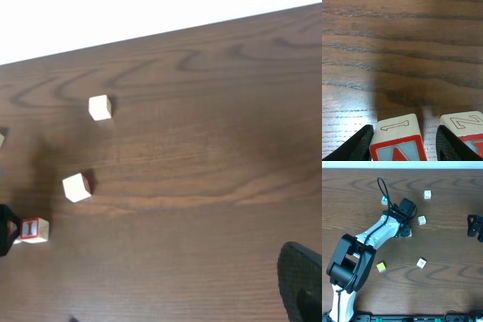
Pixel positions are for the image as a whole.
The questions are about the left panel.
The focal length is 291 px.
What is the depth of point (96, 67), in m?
0.565
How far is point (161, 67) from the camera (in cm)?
52.8
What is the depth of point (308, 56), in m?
0.469
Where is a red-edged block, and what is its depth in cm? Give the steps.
Location: (35, 230)
Edge pixels: (21, 230), (48, 230)
Size in the image = 48 - 21 = 27 px
Actual size ≈ 3.9 cm
Depth = focal length × actual size / size in the image = 291 × 3.9 / 27 = 42.0 cm
